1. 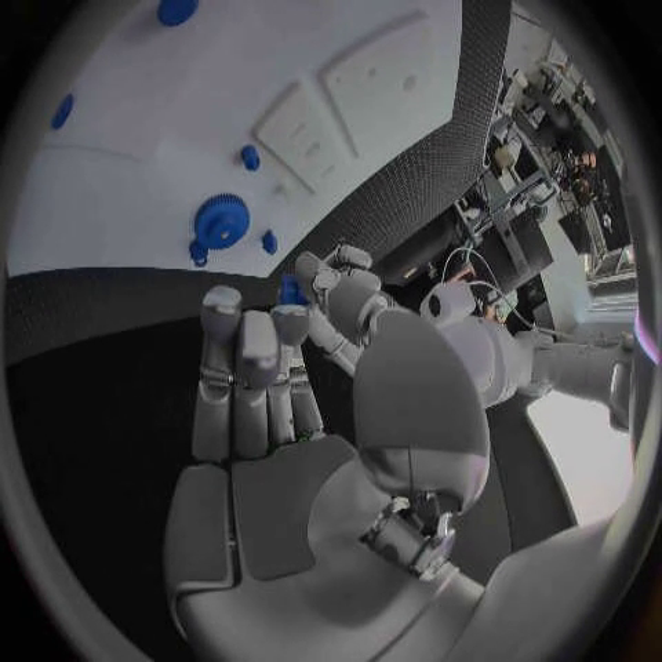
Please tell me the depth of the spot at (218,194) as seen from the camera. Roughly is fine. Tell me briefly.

14 centimetres, roughly.

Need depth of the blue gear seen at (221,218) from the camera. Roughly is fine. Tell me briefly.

15 centimetres or so.

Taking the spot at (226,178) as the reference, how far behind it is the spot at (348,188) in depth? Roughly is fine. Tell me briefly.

By about 10 centimetres.

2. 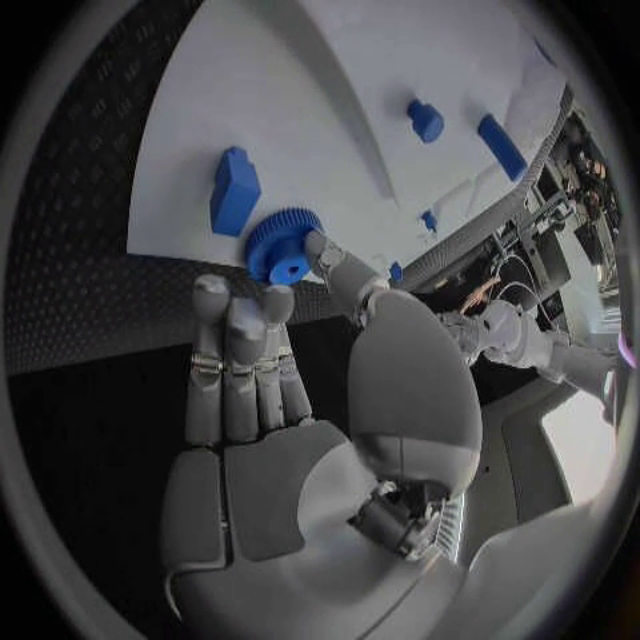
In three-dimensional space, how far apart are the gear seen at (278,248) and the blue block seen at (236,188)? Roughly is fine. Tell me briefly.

Approximately 6 centimetres.

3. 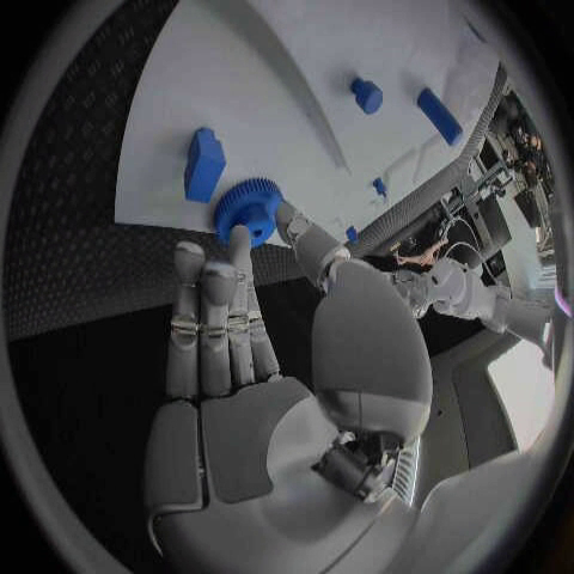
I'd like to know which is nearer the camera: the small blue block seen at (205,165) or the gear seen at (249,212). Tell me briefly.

the small blue block

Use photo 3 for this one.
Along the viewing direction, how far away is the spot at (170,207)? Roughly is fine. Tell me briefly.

I'd say 9 centimetres.

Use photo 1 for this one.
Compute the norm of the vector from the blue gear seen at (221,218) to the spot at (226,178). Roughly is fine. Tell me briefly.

It's about 3 centimetres.

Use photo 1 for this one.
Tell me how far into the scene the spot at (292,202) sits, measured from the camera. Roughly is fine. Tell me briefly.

That's 21 centimetres.

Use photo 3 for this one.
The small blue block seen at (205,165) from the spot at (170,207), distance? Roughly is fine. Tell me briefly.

About 6 centimetres, straight-line.

